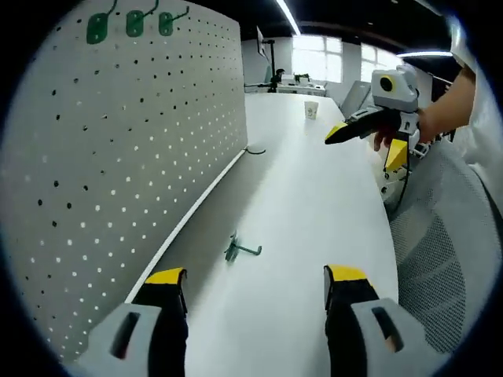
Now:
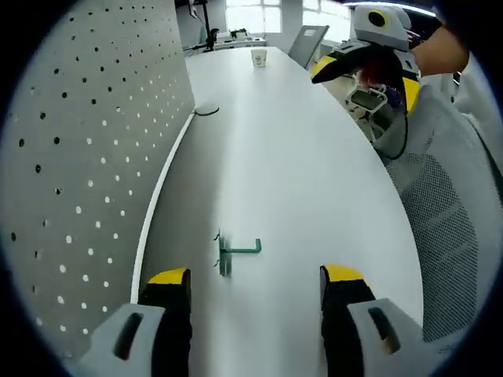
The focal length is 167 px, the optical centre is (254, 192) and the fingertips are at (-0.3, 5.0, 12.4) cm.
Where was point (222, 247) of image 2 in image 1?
[233, 243]
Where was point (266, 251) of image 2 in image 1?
[264, 254]
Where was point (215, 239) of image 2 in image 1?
[231, 236]
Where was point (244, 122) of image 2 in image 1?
[282, 165]
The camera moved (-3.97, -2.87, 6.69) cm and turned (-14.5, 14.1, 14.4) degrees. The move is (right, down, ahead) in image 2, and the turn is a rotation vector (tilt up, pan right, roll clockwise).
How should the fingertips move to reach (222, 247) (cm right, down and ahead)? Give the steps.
Match in image 1: (233, 243)
Lens distortion: small
Without the rotation = (233, 243) rotated by (14.5, -14.1, -14.4) degrees = (200, 210)
Parallax in y = 210 − 247 = -37 px
Pixels from centre = 210 − 192 = 18 px
Depth = (focal length × move down − pixels from centre × move ahead) / parallax = (167 × (-2.87) − 18 × 6.69) / (-37) = (-479.29 − 120.42) / (-37) = -599.71 / (-37) = 16.2 cm
Right of the camera ≈ -3.3 cm
Down from the camera ≈ 5.7 cm
From the fingertips = (right, down, depth) − fingertips = (-3.3, 5.7, 16.2) − (-0.3, 5.0, 12.4) = (-3.0, 0.7, 3.8) cm
Is that point where the fingertips would close? no
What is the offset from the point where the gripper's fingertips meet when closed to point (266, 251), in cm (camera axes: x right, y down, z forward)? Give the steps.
Match in image 1: (264, 254)
Lens distortion: small
Without the rotation = (264, 254) rotated by (14.5, -14.1, -14.4) degrees = (233, 211)
Parallax in y = 211 − 251 = -40 px
Pixels from centre = 211 − 192 = 19 px
Depth = (focal length × move down − pixels from centre × move ahead) / parallax = (167 × (-2.87) − 19 × 6.69) / (-40) = (-479.29 − 127.11) / (-40) = -606.4 / (-40) = 15.2 cm
Right of the camera ≈ 1.1 cm
Down from the camera ≈ 5.7 cm
From the fingertips = (right, down, depth) − fingertips = (1.1, 5.7, 15.2) − (-0.3, 5.0, 12.4) = (1.4, 0.7, 2.8) cm
Is that point where the fingertips would close? no
